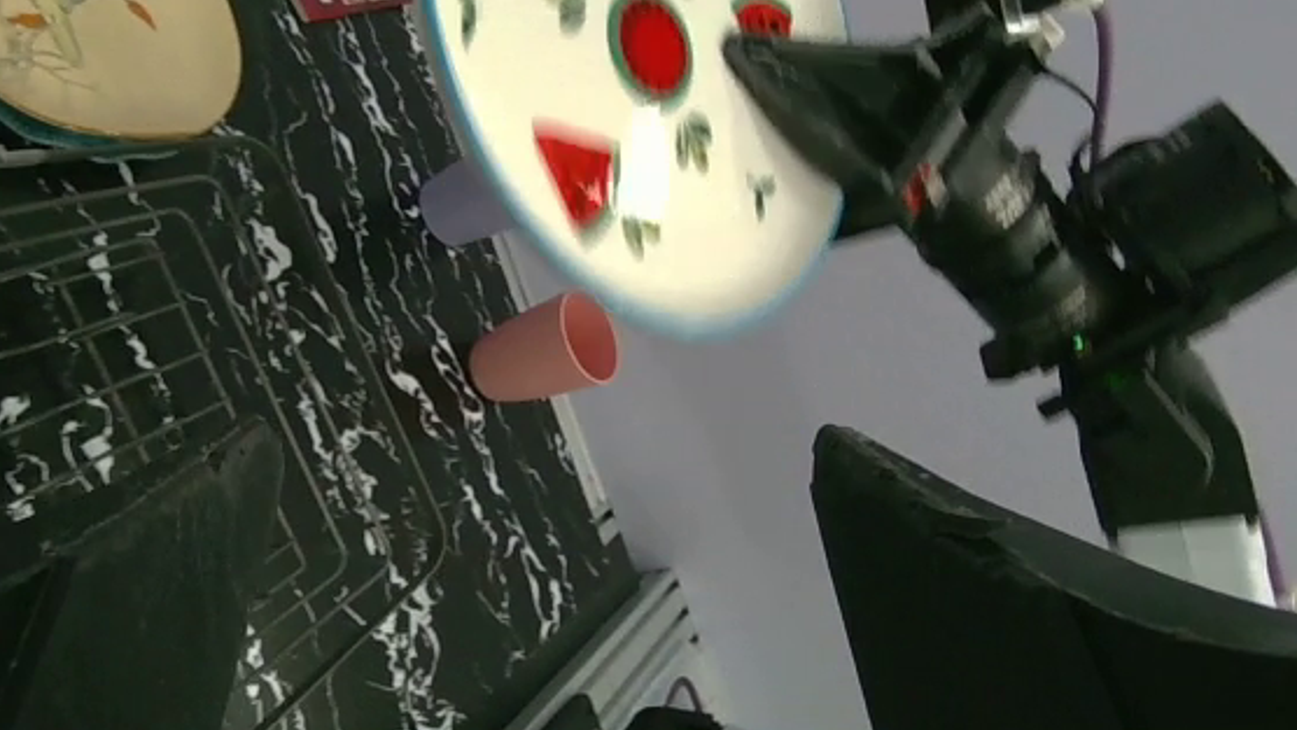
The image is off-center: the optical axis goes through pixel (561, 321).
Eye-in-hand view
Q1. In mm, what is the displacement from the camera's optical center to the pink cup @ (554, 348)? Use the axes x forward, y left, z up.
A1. (687, 5, -21)

